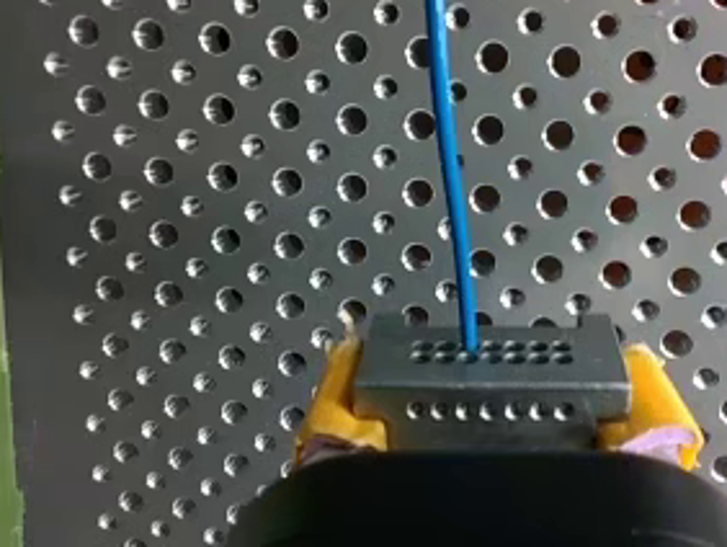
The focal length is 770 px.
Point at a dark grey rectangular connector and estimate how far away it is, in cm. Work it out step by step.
Location: (524, 396)
Endpoints: (357, 381), (627, 381)
Size in the image = 627 - 357 = 270 px
Actual size ~ 4.0 cm
Depth = focal length * actual size / size in the image = 770 * 4.0 / 270 = 11.4 cm
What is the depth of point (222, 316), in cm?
25.0
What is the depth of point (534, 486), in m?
0.077
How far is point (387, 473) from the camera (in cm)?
7.9
